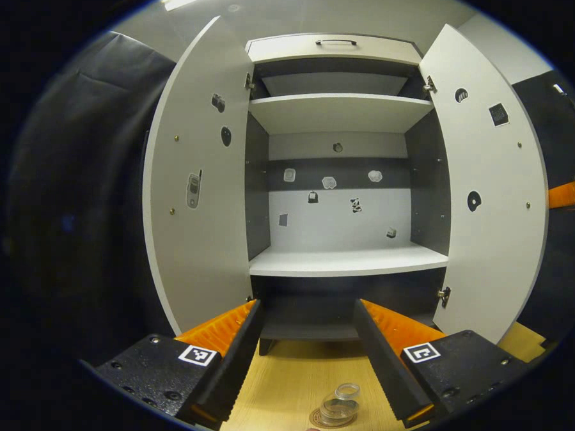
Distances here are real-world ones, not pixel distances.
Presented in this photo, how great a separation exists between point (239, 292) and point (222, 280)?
79 millimetres

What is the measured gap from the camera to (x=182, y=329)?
19.4 cm

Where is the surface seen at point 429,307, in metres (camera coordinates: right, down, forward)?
(0.371, 0.283, 0.396)

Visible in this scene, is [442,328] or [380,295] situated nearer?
[442,328]

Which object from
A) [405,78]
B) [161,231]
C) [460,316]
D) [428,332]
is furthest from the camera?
[405,78]

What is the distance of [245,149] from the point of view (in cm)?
46.1

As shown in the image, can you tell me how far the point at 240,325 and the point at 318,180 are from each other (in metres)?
0.610

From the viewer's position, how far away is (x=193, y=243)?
251 millimetres

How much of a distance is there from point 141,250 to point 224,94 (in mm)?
663

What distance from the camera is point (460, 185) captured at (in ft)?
1.003

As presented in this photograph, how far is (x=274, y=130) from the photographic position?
641mm

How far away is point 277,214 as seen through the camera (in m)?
0.696

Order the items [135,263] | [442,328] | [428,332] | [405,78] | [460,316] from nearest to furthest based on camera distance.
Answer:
[428,332] → [460,316] → [442,328] → [405,78] → [135,263]

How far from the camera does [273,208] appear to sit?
2.284 ft

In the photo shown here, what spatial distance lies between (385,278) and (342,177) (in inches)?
16.91

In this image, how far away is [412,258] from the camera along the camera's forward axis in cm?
42.3

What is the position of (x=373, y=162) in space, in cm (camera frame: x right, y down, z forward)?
(29.3, -20.9, 63.3)

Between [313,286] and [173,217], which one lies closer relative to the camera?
[173,217]

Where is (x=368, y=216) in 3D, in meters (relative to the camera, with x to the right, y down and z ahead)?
(0.274, 0.004, 0.652)

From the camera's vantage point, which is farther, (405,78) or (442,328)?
(405,78)

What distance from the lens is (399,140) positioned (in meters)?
0.611

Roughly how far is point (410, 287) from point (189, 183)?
66.7 cm

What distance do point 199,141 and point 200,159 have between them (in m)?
0.030
